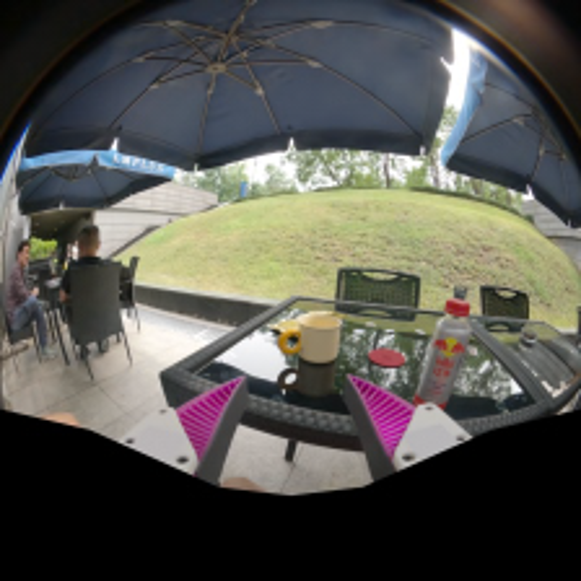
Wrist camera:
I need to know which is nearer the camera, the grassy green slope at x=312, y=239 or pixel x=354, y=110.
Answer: pixel x=354, y=110
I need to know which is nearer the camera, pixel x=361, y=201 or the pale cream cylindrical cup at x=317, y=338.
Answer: the pale cream cylindrical cup at x=317, y=338
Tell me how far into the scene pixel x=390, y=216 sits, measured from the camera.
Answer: 398.6 cm
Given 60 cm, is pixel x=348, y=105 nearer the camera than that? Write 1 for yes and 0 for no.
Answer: 0
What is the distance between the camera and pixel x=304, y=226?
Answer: 440.7 cm
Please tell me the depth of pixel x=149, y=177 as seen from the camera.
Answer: 244.9 cm
